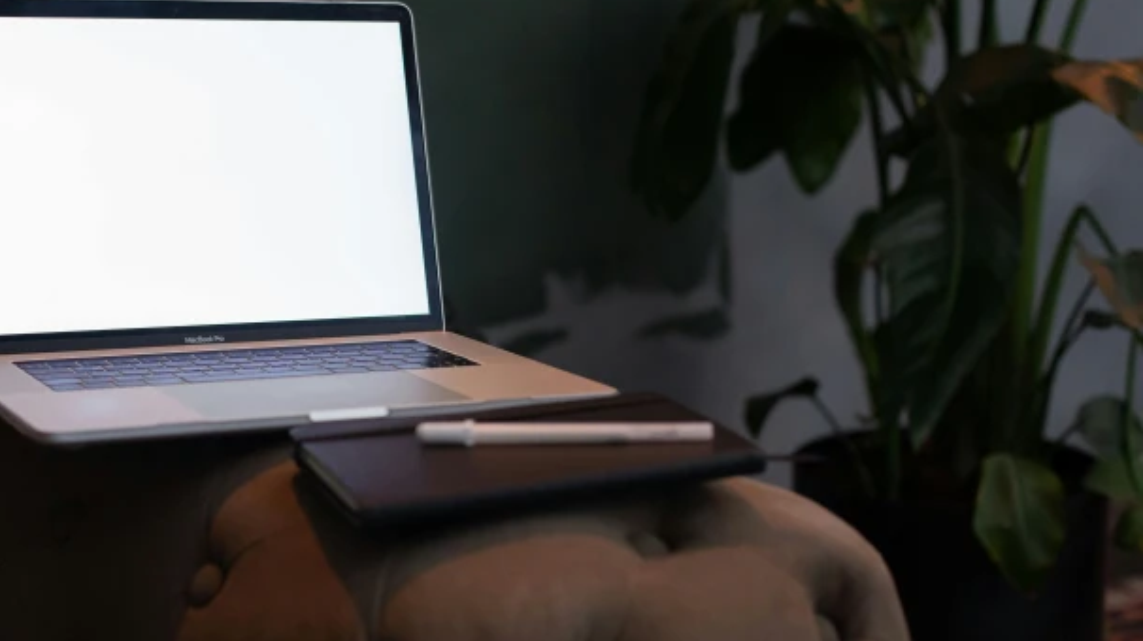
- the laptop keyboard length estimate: 0.3m.
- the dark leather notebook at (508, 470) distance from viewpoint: 1.0m.
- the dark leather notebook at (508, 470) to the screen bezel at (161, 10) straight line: 0.5m.
